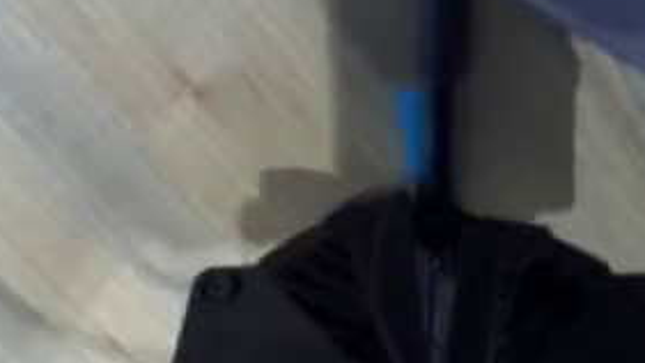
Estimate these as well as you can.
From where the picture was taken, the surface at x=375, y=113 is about 7.7 inches away.
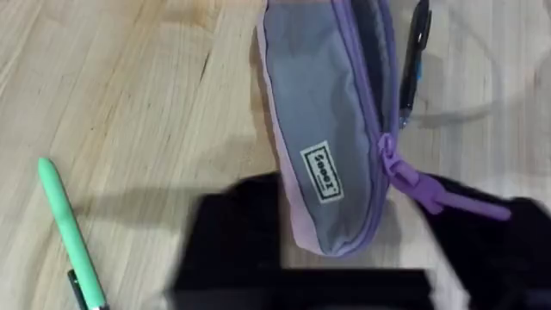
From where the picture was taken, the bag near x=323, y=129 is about 8.0 inches away.
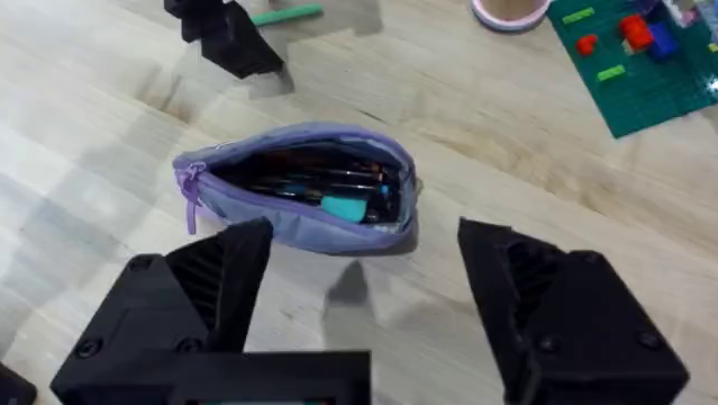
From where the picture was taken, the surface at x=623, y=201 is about 14.8 inches away.
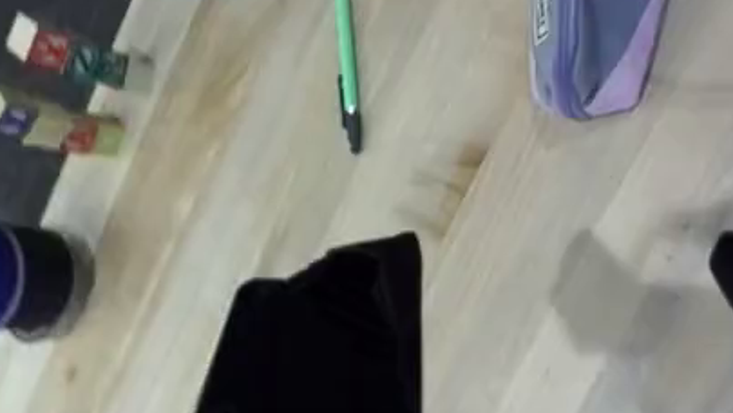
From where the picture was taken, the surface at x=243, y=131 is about 22.7 inches away.
